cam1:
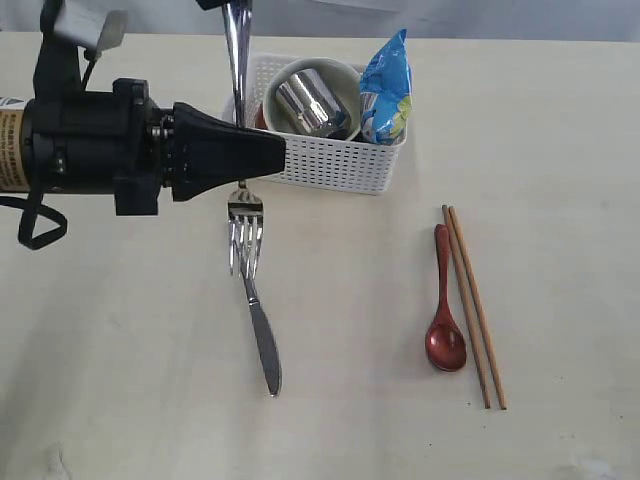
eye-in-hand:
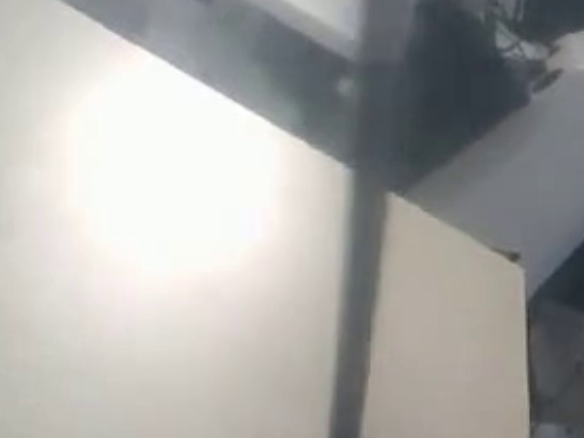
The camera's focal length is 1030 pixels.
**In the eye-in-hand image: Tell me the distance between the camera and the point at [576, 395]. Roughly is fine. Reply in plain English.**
Along the camera's viewing axis, the point at [576, 395] is 227 centimetres out.

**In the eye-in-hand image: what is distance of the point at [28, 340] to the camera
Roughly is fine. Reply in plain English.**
The point at [28, 340] is at a depth of 49 centimetres.

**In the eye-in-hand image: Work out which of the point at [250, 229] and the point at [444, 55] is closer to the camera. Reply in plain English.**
Between the point at [250, 229] and the point at [444, 55], the lens is nearest to the point at [250, 229].

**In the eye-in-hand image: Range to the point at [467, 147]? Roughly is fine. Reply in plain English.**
Along the camera's viewing axis, the point at [467, 147] is 194 centimetres out.

